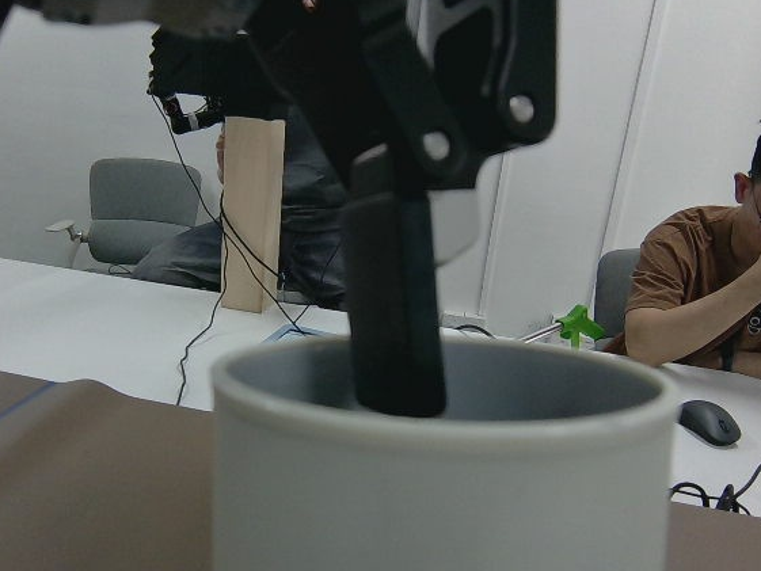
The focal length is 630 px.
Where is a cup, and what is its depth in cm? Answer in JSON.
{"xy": [513, 509], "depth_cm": 8.6}
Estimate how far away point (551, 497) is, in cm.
8.8
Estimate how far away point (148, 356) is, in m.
1.073
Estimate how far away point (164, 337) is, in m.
1.156
